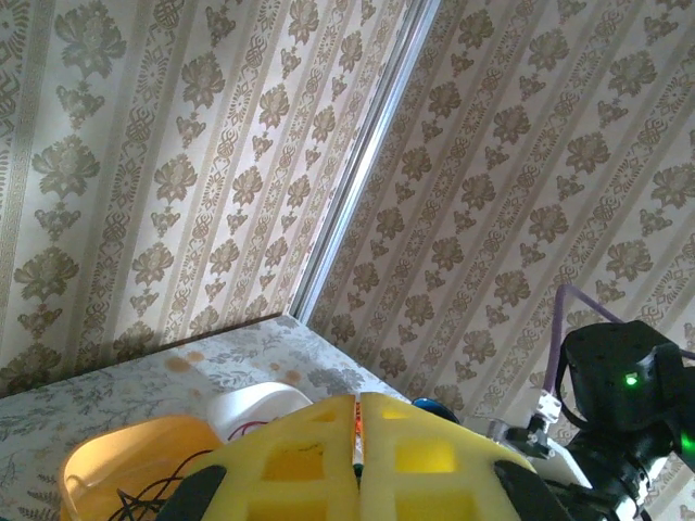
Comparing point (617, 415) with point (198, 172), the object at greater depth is point (198, 172).
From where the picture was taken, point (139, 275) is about 61.0 cm away.
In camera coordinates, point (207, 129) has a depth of 58.6 cm.
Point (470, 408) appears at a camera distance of 85.7 cm.
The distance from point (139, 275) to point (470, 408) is 66.4 cm.
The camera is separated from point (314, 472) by 6.8 cm.
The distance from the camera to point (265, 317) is 94.8 cm.
